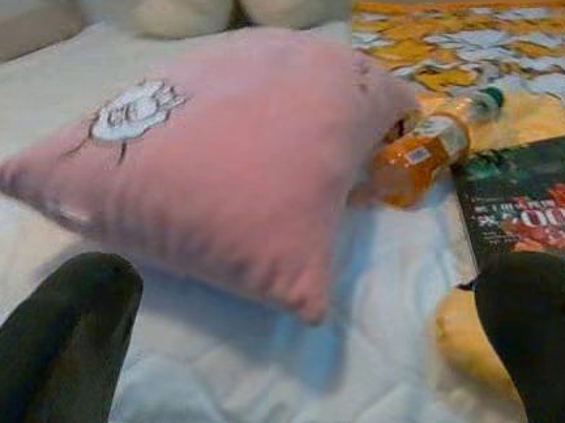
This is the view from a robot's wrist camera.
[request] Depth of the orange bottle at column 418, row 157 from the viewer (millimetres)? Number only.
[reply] 475
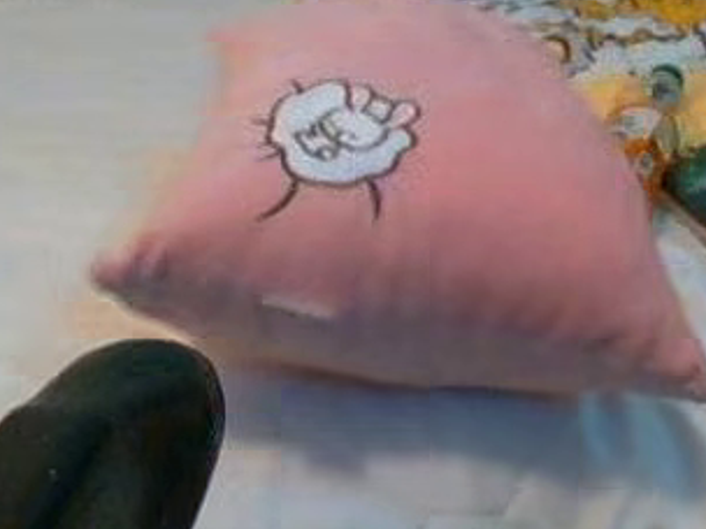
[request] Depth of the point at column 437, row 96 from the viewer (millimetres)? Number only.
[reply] 456
